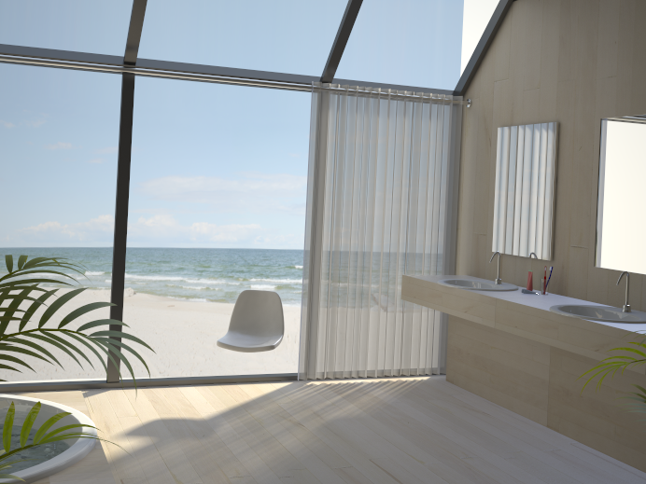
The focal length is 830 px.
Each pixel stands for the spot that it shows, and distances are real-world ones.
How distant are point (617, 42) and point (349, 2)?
1.72 metres

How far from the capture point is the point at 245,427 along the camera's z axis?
4.72m

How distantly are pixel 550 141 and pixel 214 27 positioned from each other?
1152 centimetres

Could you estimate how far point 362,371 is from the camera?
19.6 ft

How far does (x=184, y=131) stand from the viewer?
15.6 m

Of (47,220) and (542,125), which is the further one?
(47,220)

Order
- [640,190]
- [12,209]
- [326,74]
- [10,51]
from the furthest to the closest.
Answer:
[12,209], [326,74], [10,51], [640,190]

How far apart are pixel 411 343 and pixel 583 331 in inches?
82.3

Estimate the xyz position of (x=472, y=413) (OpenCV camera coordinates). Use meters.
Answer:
(0.94, 1.07, 5.25)

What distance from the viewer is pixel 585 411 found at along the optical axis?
4686mm

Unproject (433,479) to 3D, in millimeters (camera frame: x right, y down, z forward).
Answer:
(525, 1126, 4011)

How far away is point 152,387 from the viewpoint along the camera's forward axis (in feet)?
18.1

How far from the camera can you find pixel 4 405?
14.8 ft

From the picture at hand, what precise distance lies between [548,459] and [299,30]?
1269cm

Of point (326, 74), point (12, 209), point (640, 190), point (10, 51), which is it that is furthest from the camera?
point (12, 209)

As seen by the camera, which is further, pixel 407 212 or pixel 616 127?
pixel 407 212

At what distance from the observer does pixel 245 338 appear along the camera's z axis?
5.31m

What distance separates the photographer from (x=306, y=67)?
52.2 ft

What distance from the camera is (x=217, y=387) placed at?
5.60 m

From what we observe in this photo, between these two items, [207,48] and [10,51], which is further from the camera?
[207,48]

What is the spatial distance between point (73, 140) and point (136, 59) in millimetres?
10257

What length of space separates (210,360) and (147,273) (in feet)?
6.74

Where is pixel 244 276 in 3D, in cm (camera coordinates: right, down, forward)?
(-152, 66, 1602)
